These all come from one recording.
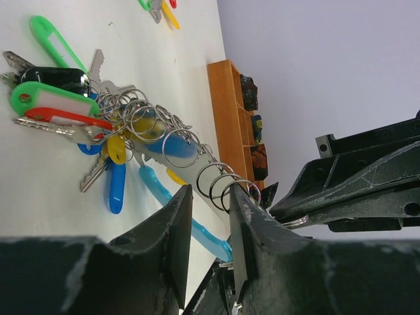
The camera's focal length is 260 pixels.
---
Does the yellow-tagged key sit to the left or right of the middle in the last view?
left
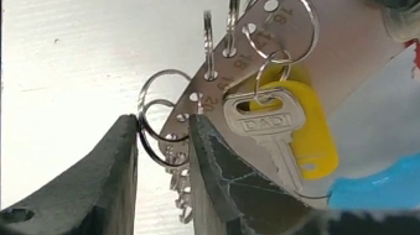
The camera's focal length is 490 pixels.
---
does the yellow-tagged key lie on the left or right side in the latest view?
right
